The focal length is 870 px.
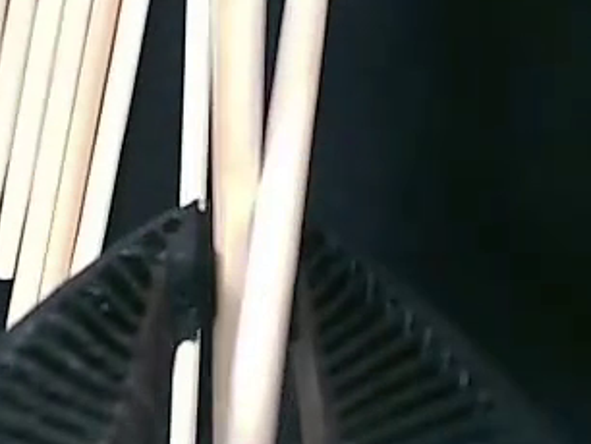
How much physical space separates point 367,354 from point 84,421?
0.108ft

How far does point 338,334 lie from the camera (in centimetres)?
11.0

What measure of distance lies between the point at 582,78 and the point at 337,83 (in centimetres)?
5.5

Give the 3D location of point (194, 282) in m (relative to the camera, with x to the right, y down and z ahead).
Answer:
(-0.014, 0.009, 0.126)

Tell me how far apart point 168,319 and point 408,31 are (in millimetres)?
99

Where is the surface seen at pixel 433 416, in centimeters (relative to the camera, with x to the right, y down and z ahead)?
(1.5, 2.1, 9.7)

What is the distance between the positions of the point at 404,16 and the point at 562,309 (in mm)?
77

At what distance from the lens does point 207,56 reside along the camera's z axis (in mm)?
185

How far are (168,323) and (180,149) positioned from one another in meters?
0.078

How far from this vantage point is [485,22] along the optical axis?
190 mm

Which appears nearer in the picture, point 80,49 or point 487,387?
point 487,387

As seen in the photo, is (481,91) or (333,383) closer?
(333,383)

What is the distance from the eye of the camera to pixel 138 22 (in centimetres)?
18.2

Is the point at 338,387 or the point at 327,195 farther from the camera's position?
the point at 327,195

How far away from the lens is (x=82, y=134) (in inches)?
7.30

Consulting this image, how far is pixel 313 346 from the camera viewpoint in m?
0.109

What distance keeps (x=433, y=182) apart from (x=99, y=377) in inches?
4.41

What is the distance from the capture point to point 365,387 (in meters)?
0.102

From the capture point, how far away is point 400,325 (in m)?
0.110

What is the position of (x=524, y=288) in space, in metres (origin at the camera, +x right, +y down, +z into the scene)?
(0.052, 0.015, 0.204)

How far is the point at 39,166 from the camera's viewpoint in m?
0.187
